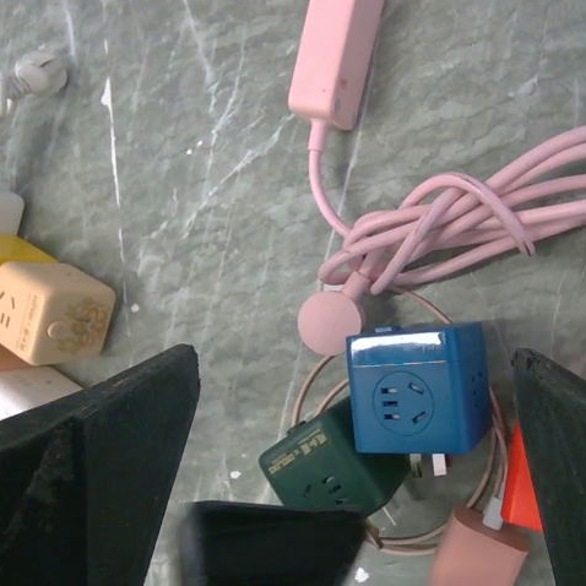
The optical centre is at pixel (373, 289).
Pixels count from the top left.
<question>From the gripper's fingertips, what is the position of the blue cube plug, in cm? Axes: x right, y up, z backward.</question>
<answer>(2.8, -3.2, -10.3)</answer>
